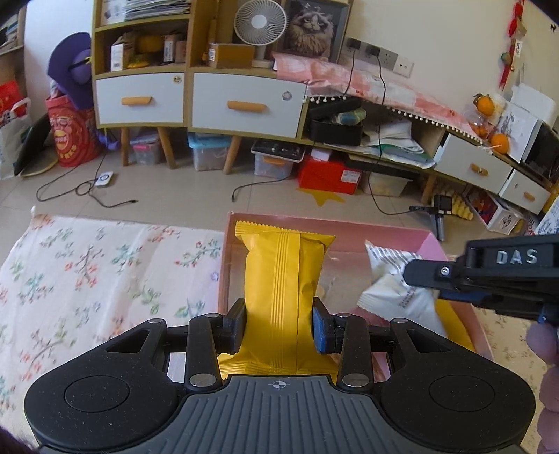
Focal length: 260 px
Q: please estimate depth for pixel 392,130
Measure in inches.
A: It's 33.7 inches away.
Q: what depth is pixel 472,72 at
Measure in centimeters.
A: The camera is 78.6 centimeters from pixel 472,72.
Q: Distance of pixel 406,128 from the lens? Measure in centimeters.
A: 85.4 centimeters from the camera.
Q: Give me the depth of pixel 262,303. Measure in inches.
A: Around 5.2 inches.
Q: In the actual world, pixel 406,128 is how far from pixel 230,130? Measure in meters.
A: Estimated: 0.659 meters.
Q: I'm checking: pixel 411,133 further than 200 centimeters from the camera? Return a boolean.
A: False
